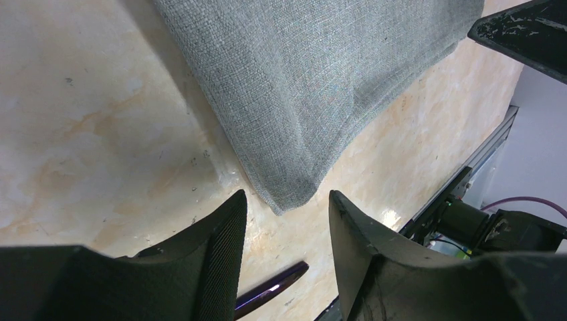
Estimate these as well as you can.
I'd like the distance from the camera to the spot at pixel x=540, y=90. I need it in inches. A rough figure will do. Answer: The camera is 22 inches from the spot at pixel x=540, y=90.
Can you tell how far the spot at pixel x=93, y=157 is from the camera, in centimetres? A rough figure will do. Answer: 11 centimetres or so.
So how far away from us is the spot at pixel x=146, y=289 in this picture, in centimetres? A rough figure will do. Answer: Close to 5 centimetres.
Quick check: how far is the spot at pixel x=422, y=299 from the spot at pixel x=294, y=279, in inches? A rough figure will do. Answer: approx 8 inches
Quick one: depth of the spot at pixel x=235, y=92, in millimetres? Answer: Looks like 126 millimetres.
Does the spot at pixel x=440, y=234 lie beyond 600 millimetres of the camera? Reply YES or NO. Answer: NO
